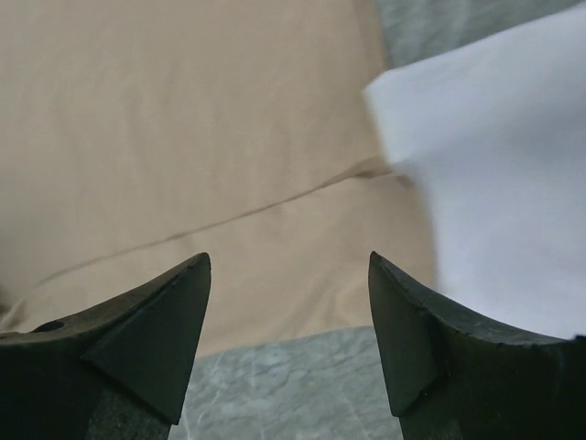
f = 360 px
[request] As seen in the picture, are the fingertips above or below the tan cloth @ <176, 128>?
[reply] The fingertips appear below the tan cloth @ <176, 128> in the picture.
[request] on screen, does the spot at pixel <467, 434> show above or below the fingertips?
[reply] The spot at pixel <467, 434> appears below the fingertips in the image.
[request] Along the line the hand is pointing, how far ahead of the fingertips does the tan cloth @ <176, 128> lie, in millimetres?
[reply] 143 millimetres from the fingertips.
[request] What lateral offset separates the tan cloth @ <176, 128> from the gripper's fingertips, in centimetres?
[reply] That's 9.0 centimetres to the left.
